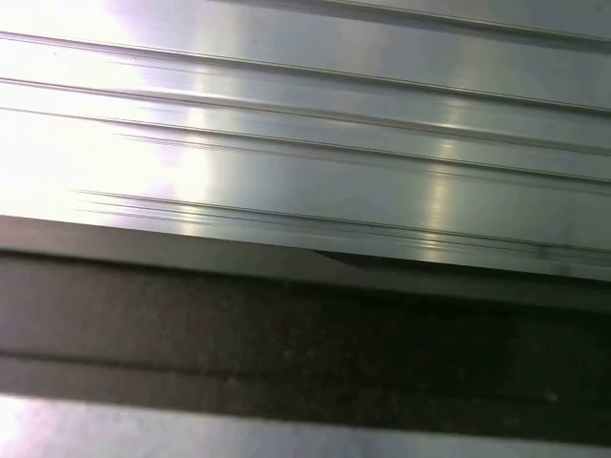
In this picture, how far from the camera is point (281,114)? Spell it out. twenty-one centimetres
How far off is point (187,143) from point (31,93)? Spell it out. nine centimetres
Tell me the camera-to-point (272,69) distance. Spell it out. twenty centimetres
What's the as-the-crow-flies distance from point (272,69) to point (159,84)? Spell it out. six centimetres
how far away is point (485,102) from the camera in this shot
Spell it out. twenty-one centimetres
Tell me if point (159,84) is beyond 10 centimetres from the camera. yep
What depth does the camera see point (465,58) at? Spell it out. twenty centimetres
